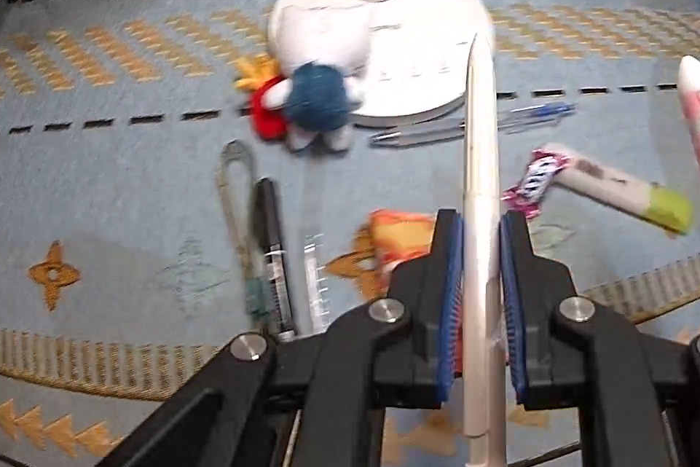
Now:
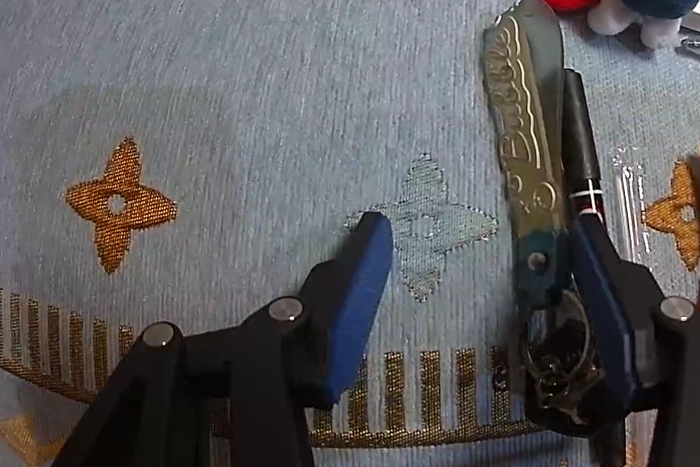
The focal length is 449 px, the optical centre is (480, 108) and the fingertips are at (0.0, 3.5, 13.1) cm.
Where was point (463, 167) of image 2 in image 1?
[213, 243]
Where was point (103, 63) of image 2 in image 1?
[40, 200]
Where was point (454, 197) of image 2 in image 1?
[206, 261]
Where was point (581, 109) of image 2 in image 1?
[271, 205]
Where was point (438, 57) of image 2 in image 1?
[201, 181]
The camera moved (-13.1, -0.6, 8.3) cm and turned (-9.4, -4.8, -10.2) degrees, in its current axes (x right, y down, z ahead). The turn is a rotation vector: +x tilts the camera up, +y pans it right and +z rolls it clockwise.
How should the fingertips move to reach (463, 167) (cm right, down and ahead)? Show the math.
In image 1: (213, 243)
Lens distortion: too large to triangulate
Estimated depth ≈ 14.1 cm
Right of the camera = (x − centre x) × depth / focal length = (463 − 480) × 14.1 / 449 = -0.5 cm
Down from the camera = (y − centre y) × depth / focal length = (167 − 108) × 14.1 / 449 = 1.9 cm
From the fingertips = (right, down, depth) − fingertips = (-0.5, 1.9, 14.1) − (0.0, 3.5, 13.1) = (-0.5, -1.6, 1.0) cm
Between the fingers? maybe
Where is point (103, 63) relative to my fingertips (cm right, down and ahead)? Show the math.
In image 1: (40, 200)
Lens distortion: too large to triangulate
Estimated depth ≈ 11.8 cm
Right of the camera ≈ -13.5 cm
Down from the camera ≈ -1.6 cm
From the fingertips = (right, down, depth) − fingertips = (-13.5, -1.6, 11.8) − (0.0, 3.5, 13.1) = (-13.5, -5.1, -1.3) cm
Between the fingers? no
